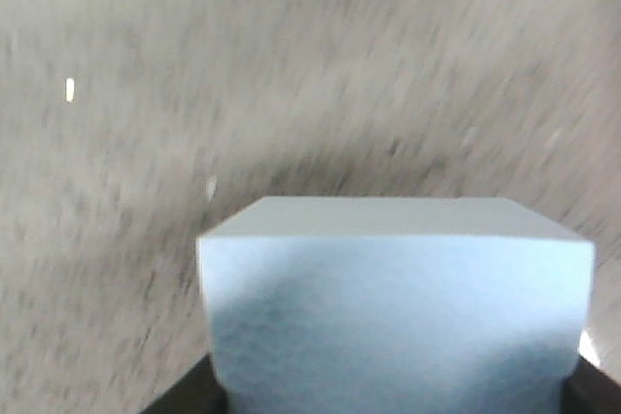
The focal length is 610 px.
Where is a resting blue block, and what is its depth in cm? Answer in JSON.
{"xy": [394, 335], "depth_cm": 9.2}
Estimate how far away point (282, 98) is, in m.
0.22
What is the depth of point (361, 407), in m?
0.09
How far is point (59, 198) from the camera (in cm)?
21.7
